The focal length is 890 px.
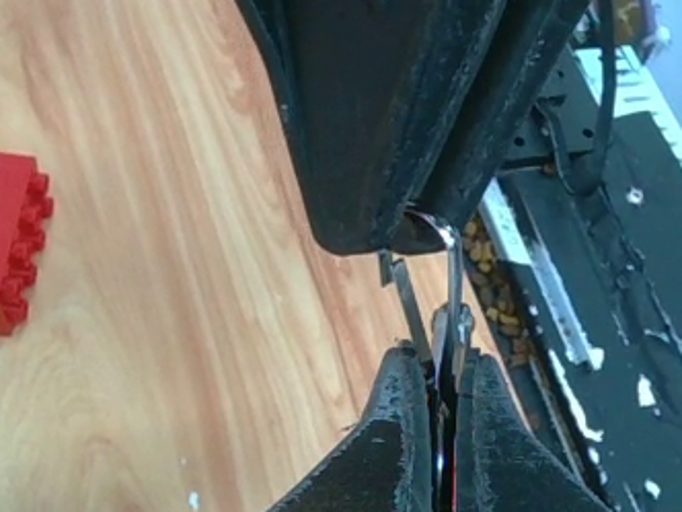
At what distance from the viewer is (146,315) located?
1.213 feet

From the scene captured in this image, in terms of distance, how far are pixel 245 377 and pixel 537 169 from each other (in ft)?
0.598

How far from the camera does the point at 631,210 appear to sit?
43.2 centimetres

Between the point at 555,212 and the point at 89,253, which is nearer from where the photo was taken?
the point at 89,253

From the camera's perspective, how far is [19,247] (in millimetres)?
347

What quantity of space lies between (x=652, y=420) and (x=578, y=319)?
0.056 meters

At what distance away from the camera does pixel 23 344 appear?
1.169ft

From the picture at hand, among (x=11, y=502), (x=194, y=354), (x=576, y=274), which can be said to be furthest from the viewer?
(x=576, y=274)

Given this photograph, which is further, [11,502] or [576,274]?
[576,274]

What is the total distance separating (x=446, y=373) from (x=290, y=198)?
282 mm

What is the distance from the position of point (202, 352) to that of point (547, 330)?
15.0cm

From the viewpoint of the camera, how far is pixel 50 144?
407 millimetres

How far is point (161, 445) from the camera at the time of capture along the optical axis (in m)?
0.343

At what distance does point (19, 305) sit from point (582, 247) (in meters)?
0.247

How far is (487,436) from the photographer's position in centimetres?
10.7

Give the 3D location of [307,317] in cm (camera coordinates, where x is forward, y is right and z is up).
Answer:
(37.9, -1.3, -2.6)

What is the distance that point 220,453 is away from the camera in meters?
0.344

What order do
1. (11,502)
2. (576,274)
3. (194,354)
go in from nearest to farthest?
(11,502) → (194,354) → (576,274)

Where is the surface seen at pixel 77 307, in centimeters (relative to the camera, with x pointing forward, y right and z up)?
(36.8, -10.3, -2.1)

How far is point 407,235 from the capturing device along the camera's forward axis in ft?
0.414

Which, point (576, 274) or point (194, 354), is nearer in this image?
point (194, 354)

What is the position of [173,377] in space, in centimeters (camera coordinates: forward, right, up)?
(35.7, -6.4, -4.7)

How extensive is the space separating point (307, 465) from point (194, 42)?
8.72 inches
